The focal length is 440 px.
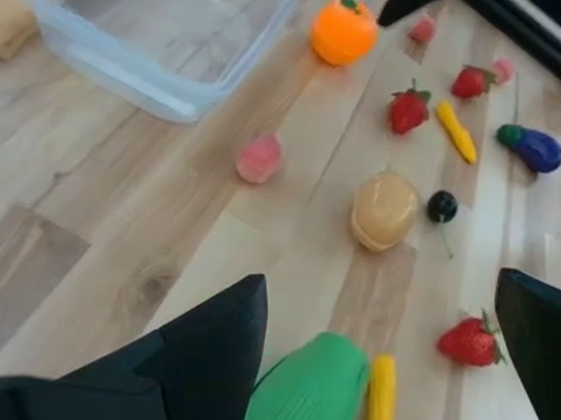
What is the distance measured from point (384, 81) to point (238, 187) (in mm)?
205

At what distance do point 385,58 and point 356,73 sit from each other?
0.06 m

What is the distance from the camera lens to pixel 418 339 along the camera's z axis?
276mm

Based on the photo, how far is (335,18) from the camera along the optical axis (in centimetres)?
35.4

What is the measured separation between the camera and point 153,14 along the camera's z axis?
326 mm

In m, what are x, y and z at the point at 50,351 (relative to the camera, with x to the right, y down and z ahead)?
(-0.098, 0.061, 0.202)

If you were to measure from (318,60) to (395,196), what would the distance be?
6.33 inches

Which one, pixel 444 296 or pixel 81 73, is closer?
pixel 81 73

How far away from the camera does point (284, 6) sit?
0.31 m

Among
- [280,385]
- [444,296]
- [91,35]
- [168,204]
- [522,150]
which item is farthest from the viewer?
[522,150]

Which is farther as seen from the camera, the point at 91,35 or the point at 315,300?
the point at 315,300

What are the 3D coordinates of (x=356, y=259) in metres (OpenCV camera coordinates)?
(0.051, 0.033, 0.289)

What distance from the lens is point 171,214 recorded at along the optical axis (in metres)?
0.26

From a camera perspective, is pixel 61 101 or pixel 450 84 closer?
pixel 61 101

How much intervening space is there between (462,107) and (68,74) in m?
0.36

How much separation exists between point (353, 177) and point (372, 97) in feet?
0.33

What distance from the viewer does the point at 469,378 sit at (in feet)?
0.91

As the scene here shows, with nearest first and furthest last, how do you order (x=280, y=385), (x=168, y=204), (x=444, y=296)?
1. (x=280, y=385)
2. (x=168, y=204)
3. (x=444, y=296)

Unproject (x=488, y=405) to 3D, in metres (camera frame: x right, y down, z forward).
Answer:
(0.138, 0.130, 0.271)

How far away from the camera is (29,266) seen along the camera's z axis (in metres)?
0.22

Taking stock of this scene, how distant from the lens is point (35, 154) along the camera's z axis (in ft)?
0.80

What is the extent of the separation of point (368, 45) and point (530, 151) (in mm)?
209

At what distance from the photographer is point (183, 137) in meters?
0.28
